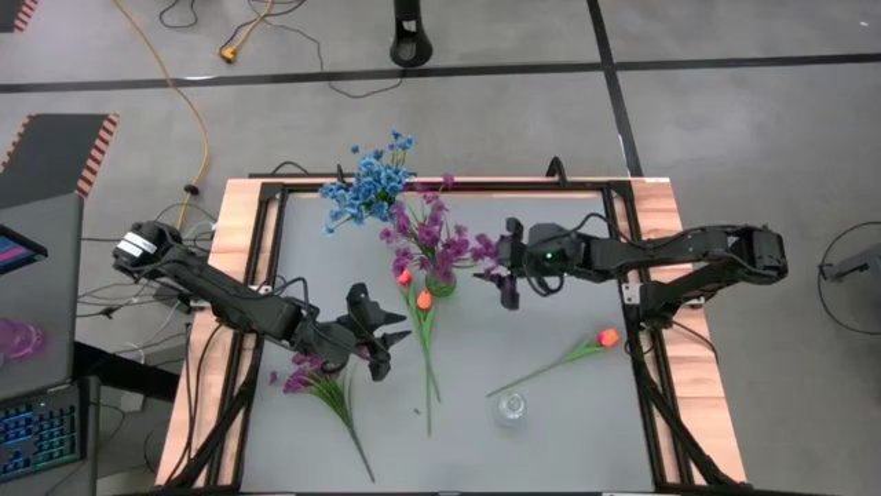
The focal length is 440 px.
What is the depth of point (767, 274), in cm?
66.3
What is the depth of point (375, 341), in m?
0.797
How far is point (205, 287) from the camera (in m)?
0.681
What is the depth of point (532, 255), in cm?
84.1
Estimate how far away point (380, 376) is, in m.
0.773
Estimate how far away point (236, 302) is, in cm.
70.0
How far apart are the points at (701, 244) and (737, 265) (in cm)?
5.9
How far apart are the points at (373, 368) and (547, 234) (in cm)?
38.4
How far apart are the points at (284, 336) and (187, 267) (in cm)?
18.1
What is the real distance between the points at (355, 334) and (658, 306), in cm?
59.9
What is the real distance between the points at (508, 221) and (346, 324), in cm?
37.5
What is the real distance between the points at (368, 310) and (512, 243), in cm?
28.9
